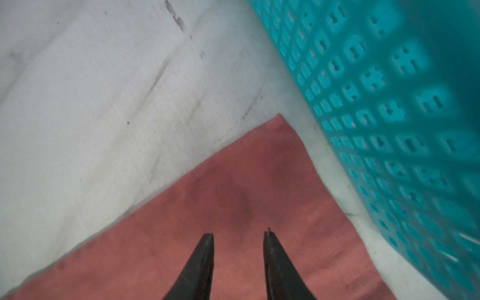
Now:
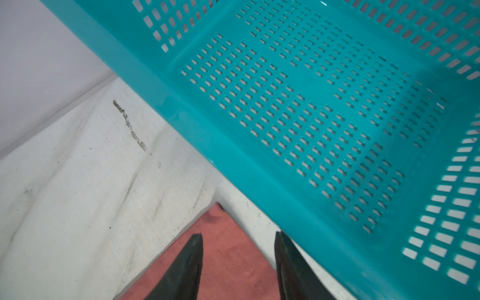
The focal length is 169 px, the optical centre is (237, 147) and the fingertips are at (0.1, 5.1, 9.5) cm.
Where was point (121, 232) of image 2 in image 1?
[143, 131]
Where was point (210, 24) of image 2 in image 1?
out of view
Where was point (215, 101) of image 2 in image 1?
out of view
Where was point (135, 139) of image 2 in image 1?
[170, 12]
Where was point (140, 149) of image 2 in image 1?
[176, 27]
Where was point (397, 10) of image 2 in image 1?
out of view
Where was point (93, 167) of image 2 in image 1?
[108, 40]
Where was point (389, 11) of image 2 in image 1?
out of view
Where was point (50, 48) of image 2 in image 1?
out of view
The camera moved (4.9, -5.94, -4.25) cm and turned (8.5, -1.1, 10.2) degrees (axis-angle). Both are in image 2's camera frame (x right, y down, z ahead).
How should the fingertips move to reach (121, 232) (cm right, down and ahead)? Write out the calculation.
Match in image 1: (143, 131)
Lens distortion: small, but non-square pixels can throw off triangulation
Depth by eye ≈ 16.7 cm
Right of the camera ≈ -11.5 cm
Down from the camera ≈ 7.9 cm
From the fingertips = (right, down, depth) - fingertips = (-11.5, 7.9, 16.7) - (0.1, 5.1, 9.5) = (-11.6, 2.8, 7.2) cm
Between the fingers? no
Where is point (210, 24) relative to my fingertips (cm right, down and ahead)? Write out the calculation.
Match in image 1: out of view, so can't triangulate
Depth by eye ≈ 20.9 cm
Right of the camera ≈ -3.2 cm
Down from the camera ≈ -14.3 cm
From the fingertips = (right, down, depth) - fingertips = (-3.2, -14.3, 20.9) - (0.1, 5.1, 9.5) = (-3.3, -19.4, 11.4) cm
Between the fingers? no
